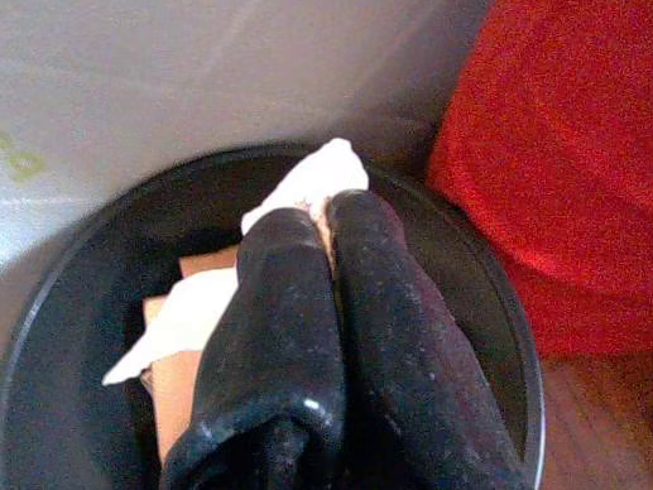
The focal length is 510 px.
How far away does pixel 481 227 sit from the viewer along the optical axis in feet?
0.984

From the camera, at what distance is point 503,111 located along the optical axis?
0.786 ft

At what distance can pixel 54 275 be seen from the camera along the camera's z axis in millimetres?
306

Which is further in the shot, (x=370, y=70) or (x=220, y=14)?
(x=370, y=70)

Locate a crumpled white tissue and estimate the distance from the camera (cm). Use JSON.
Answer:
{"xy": [311, 177], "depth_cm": 11.6}

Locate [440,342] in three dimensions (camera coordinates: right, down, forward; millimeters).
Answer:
(13, 12, 62)

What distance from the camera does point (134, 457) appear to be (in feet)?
1.182

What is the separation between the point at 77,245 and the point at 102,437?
5.29 inches

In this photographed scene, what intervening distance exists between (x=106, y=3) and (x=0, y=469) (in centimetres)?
23.7

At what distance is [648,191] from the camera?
0.208 meters

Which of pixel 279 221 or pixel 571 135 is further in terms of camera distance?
pixel 571 135

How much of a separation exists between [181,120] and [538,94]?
18.1 cm

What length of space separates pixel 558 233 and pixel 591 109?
0.274 feet

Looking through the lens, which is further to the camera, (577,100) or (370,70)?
(370,70)

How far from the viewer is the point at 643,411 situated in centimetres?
52.9

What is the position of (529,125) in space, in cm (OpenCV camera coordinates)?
(9.0, -5.3, 22.7)

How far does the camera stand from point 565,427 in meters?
0.529

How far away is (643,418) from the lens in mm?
527
